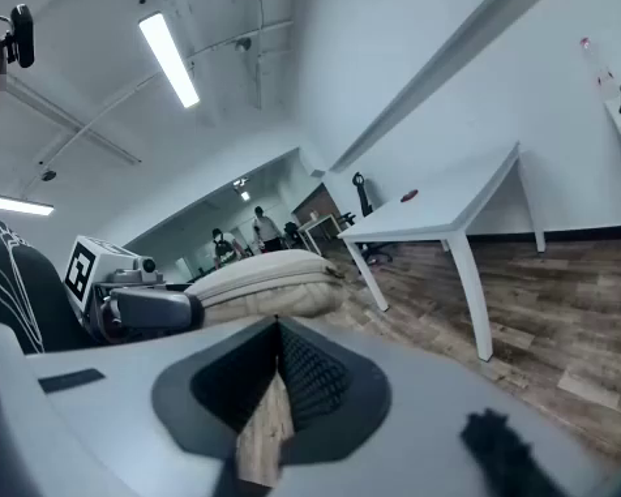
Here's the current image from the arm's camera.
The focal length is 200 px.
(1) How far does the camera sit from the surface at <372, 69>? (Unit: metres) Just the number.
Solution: 1.24
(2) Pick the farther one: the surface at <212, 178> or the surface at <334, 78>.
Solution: surface at <212, 178>
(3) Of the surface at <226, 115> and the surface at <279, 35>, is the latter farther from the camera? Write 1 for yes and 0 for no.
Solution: 0
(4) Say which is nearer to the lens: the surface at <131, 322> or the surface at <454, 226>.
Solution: surface at <131, 322>
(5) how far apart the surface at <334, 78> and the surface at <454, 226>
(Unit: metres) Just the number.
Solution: 1.98
